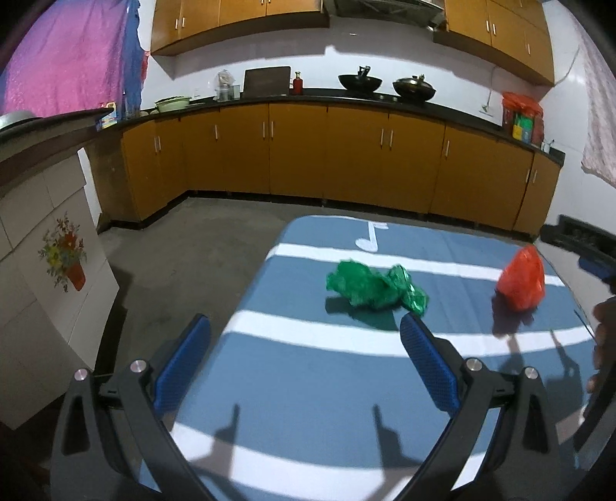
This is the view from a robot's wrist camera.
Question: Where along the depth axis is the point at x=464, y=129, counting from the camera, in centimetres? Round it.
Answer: Roughly 109 cm from the viewpoint.

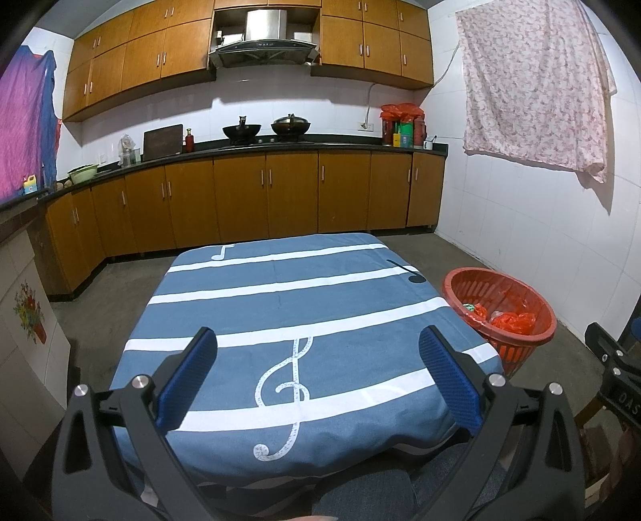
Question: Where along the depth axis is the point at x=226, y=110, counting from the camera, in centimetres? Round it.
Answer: Roughly 177 cm from the viewpoint.

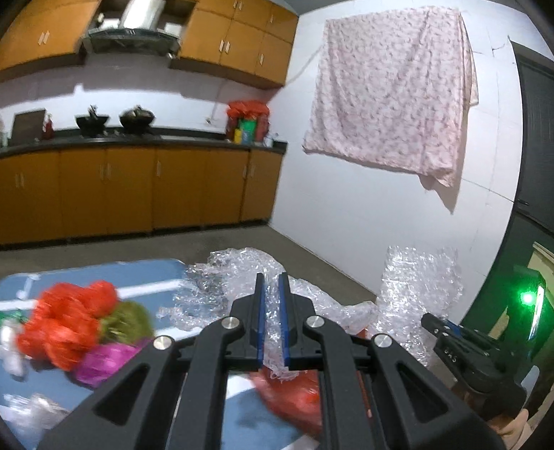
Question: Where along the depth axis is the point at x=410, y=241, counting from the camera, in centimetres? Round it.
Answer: Roughly 117 cm from the viewpoint.

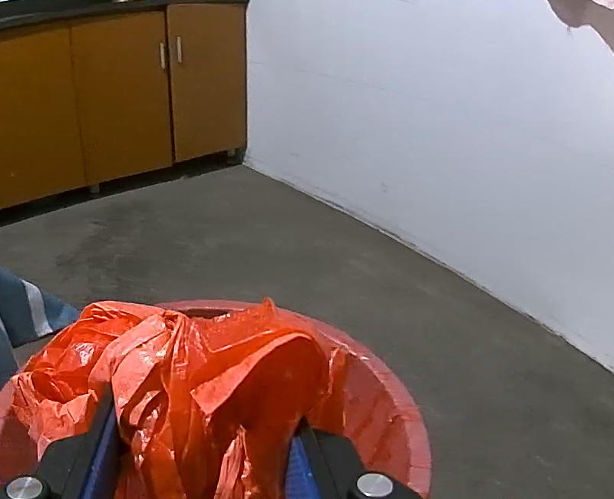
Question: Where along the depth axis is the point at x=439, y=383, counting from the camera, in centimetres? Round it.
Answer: Roughly 101 cm from the viewpoint.

